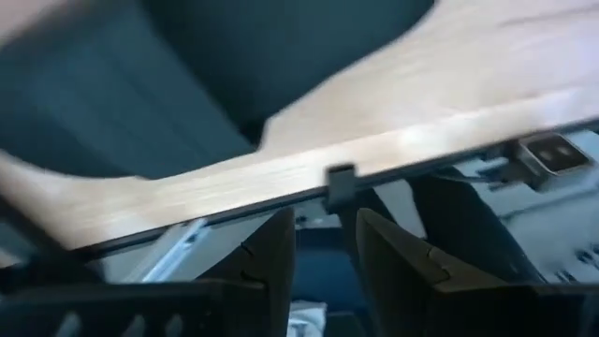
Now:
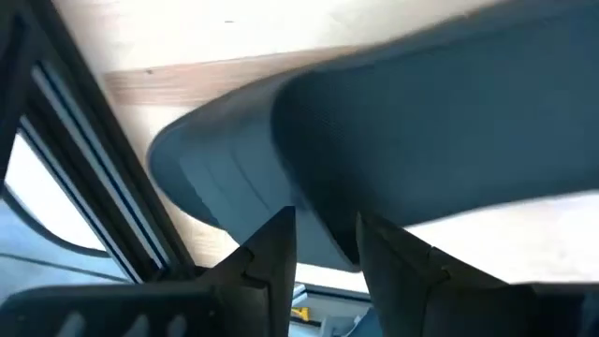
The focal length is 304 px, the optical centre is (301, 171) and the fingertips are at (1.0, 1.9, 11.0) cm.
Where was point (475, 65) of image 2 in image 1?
out of view
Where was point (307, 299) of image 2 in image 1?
[210, 231]
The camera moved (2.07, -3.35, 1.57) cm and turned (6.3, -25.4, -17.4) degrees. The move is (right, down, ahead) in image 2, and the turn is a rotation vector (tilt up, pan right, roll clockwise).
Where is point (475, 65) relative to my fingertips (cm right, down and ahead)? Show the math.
In image 1: out of view, so can't triangulate
Estimated depth ≈ 12.2 cm
Right of the camera = (x - centre x) · depth / focal length = (475 - 301) · 12.2 / 304 = 7.0 cm
Down from the camera = (y - centre y) · depth / focal length = (65 - 171) · 12.2 / 304 = -4.3 cm
From the fingertips = (right, down, depth) - fingertips = (7.0, -4.3, 12.2) - (1.0, 1.9, 11.0) = (6.0, -6.2, 1.2) cm
Between the fingers? no
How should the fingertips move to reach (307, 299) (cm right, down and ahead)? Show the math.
In image 1: (210, 231)
Lens distortion: small
Corrected for the turn = (210, 231) rotated by (-6.3, 25.4, 17.4) degrees = (327, 254)
Disparity in y = 254 - 299 = -45 px
Pixels from centre = 254 - 171 = 83 px
Depth = (focal length · move down - pixels from centre · move ahead) / disparity = (304 · (-3.35) - 83 · 1.57) / (-45) = (-1018.4 - 130.31) / (-45) = -1148.71 / (-45) = 25.5 cm
Right of the camera = (x - centre x) · depth / focal length = (307 - 301) · 25.5 / 304 = 0.5 cm
Down from the camera = (y - centre y) · depth / focal length = (299 - 171) · 25.5 / 304 = 10.7 cm
From the fingertips = (right, down, depth) - fingertips = (0.5, 10.7, 25.5) - (1.0, 1.9, 11.0) = (-0.5, 8.8, 14.5) cm
Between the fingers? no
